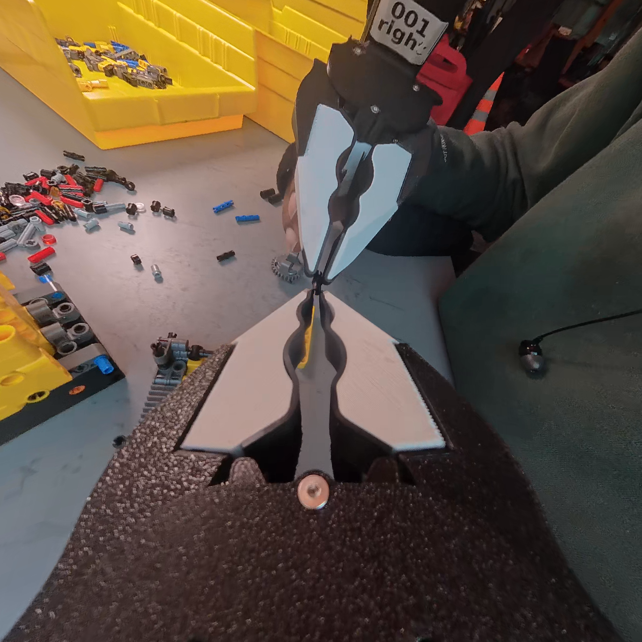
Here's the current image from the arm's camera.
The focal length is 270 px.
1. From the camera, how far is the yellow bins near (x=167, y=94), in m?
about 0.272 metres
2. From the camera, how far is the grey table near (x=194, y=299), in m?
about 0.205 metres
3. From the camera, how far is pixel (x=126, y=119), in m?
about 0.259 metres
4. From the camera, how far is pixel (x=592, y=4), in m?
about 3.573 metres
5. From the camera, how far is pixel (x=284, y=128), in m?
about 0.388 metres
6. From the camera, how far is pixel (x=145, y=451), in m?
about 0.063 metres
